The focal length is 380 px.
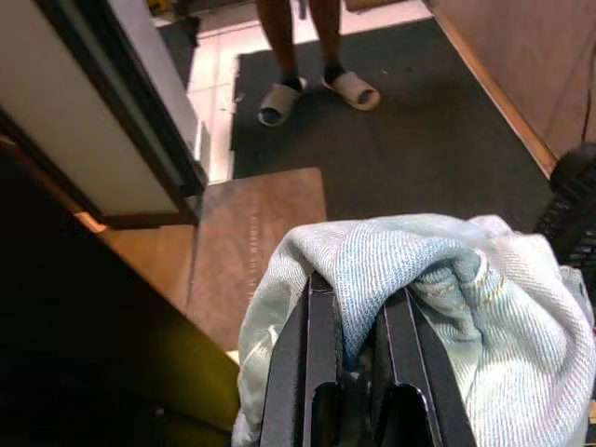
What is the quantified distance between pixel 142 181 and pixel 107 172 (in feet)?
0.263

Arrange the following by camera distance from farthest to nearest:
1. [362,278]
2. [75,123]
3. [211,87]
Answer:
[211,87] → [75,123] → [362,278]

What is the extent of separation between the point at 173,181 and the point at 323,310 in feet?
3.039

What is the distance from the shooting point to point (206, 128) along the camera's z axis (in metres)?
1.202

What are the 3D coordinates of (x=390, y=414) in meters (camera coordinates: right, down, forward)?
(0.016, 0.035, 0.072)

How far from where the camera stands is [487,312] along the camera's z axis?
96 millimetres

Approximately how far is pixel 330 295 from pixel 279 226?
36.53 inches

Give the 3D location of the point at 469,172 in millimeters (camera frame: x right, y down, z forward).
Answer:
(450, -144, 1026)

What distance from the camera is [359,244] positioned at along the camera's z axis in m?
0.087

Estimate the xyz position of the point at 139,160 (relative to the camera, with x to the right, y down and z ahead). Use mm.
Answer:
(-379, -152, 884)

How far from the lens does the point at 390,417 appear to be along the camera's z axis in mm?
72

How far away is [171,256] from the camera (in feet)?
3.289

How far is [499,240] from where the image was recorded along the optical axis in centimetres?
12.4

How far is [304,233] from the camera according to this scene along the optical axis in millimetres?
119

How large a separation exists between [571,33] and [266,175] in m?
0.786

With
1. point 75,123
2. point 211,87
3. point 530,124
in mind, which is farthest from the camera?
point 211,87

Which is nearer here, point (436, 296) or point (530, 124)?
point (436, 296)

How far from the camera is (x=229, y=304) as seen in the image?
906 mm

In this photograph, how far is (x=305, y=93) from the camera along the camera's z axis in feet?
4.327

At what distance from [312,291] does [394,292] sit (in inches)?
0.71

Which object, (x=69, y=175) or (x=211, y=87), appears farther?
(x=211, y=87)

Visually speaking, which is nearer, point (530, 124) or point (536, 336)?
point (536, 336)

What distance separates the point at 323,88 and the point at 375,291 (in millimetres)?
1337
